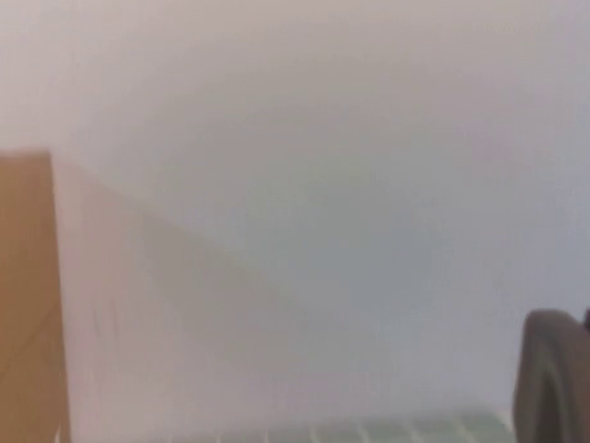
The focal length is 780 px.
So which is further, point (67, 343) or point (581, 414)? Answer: point (67, 343)
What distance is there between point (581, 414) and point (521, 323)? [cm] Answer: 76.5 cm
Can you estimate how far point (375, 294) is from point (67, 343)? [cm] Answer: 31.1 cm
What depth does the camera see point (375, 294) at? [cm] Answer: 79.5 cm
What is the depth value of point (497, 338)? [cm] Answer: 81.5 cm
